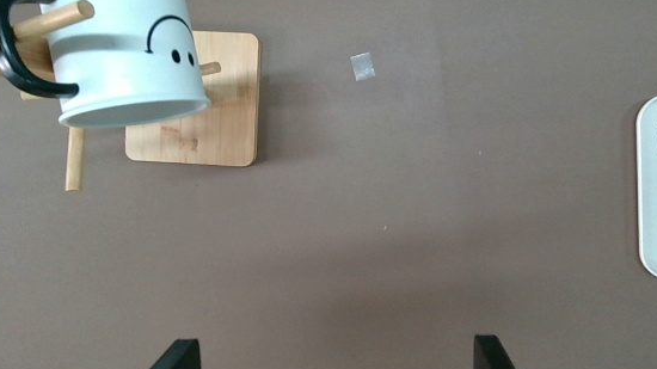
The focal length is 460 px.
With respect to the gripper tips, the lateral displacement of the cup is 139 millimetres to the left.
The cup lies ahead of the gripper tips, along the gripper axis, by 127 millimetres.
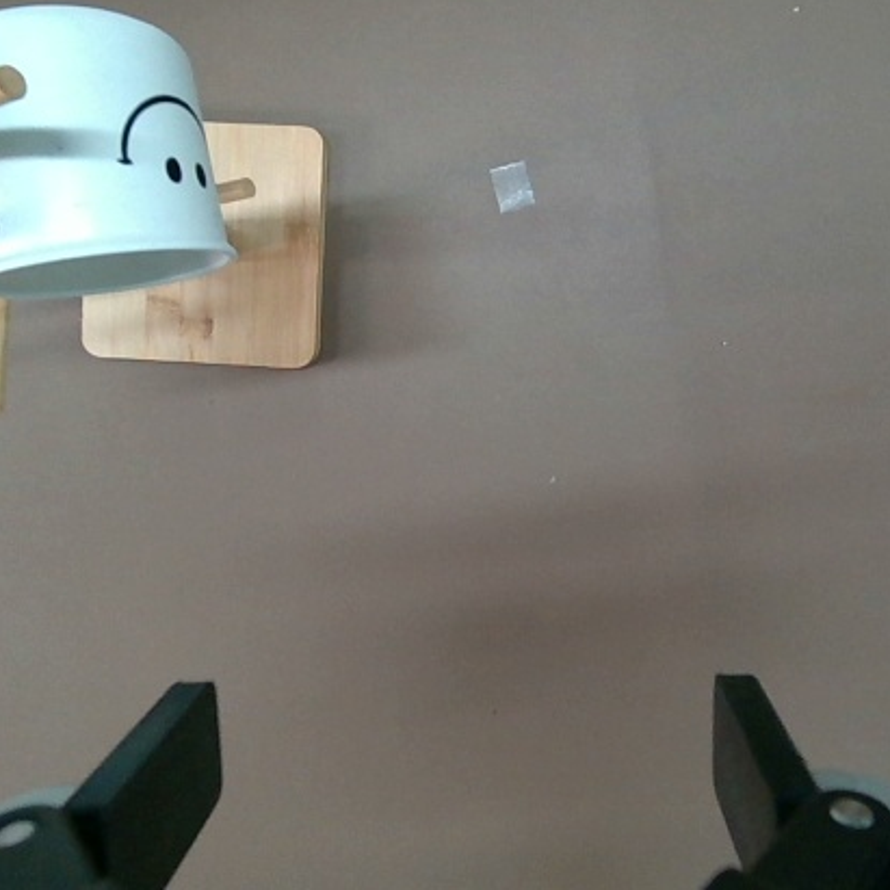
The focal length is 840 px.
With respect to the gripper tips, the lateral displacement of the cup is 139 millimetres to the left.
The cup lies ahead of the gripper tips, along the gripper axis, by 127 millimetres.
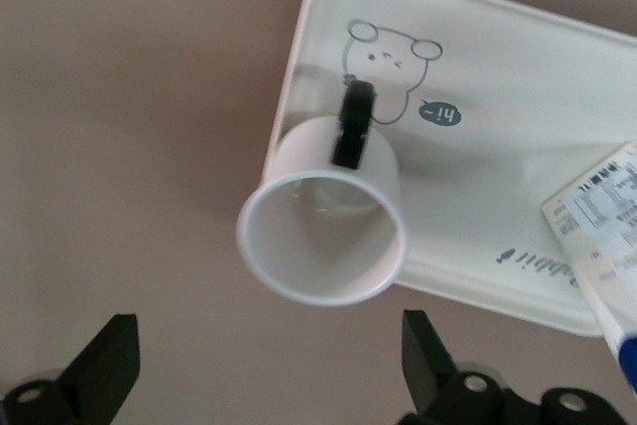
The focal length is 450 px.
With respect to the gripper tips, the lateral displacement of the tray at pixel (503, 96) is 139 millimetres to the right.
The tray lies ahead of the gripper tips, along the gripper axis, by 128 millimetres.
